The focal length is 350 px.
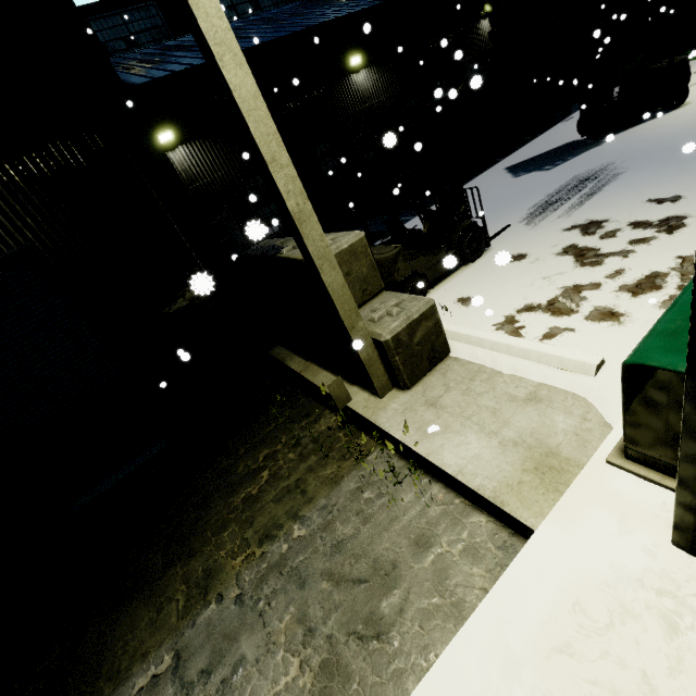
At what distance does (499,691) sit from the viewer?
197 centimetres

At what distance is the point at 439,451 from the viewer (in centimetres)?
379

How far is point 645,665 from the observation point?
1.83 m

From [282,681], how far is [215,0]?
18.9 ft

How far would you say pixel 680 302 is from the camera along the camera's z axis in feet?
7.76

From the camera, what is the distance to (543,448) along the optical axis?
3338mm

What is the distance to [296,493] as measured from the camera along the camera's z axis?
475 centimetres

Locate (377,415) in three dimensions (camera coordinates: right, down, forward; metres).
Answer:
(0.40, 0.91, 4.66)

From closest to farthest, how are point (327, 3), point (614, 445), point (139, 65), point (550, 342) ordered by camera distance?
point (614, 445) → point (550, 342) → point (139, 65) → point (327, 3)

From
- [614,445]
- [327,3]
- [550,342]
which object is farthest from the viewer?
[327,3]

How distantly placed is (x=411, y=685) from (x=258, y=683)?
55.1 inches

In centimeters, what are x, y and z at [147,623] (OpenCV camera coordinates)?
(-234, 322, 406)

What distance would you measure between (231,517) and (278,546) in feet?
3.78

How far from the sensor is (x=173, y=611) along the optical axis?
13.2ft

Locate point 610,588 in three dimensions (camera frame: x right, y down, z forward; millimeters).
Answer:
(1610, 1476, 2133)

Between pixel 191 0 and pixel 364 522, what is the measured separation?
5.09 m

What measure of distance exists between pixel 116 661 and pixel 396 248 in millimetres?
6577

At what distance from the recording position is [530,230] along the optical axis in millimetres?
7215

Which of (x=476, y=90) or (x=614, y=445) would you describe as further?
(x=476, y=90)

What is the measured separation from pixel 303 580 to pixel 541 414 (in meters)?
3.03

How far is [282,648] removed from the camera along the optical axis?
3174 mm

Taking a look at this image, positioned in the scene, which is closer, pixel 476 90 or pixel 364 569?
pixel 364 569

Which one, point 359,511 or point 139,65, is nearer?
point 359,511
